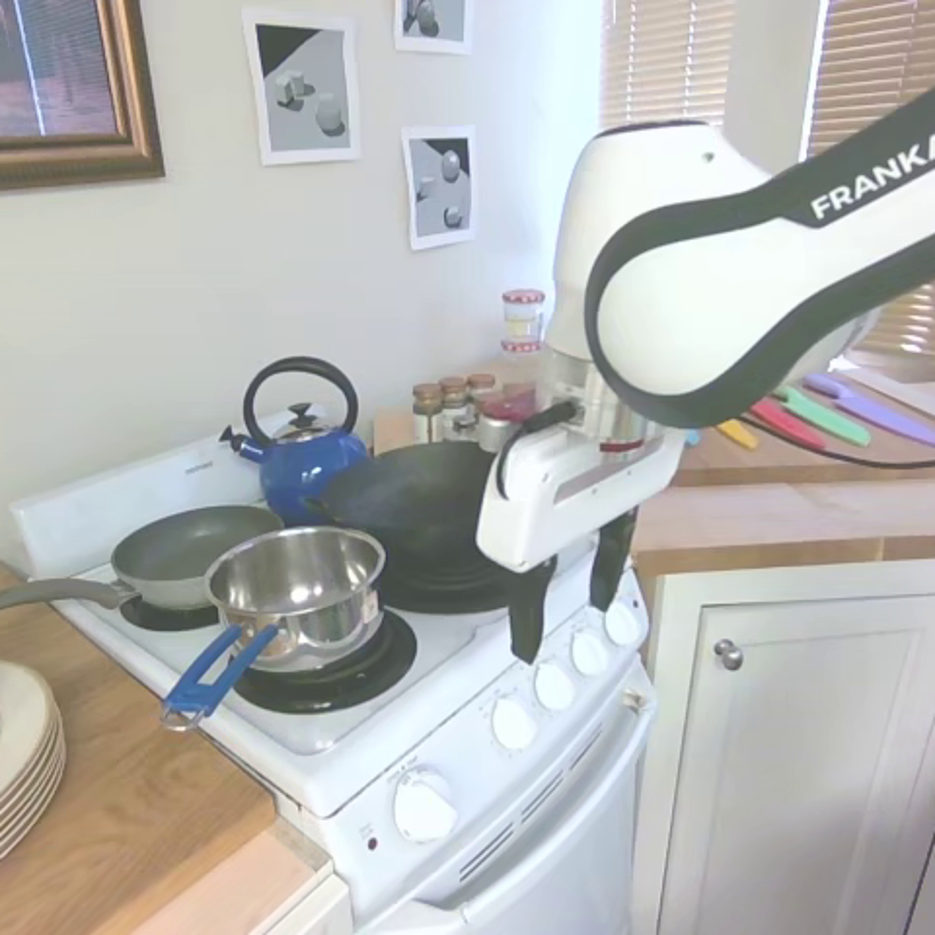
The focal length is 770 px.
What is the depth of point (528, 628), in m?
0.549
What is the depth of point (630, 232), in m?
0.352
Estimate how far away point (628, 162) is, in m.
0.415
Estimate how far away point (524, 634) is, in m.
0.556
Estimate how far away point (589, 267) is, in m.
0.443
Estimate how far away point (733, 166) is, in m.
0.403
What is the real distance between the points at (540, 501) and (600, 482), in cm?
6.8
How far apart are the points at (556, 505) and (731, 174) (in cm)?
20.7
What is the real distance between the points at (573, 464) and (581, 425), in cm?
2.5
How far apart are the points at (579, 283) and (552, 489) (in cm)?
12.4
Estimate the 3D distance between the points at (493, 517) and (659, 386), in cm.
15.7
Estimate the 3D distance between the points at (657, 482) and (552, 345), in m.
0.157
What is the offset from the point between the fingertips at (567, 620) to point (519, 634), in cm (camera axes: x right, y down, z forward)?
-4.2, 0.5, -2.5
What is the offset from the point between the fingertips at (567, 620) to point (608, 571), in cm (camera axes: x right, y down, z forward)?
3.4, -3.6, 0.8
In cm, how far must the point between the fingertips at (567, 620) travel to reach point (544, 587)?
8.2
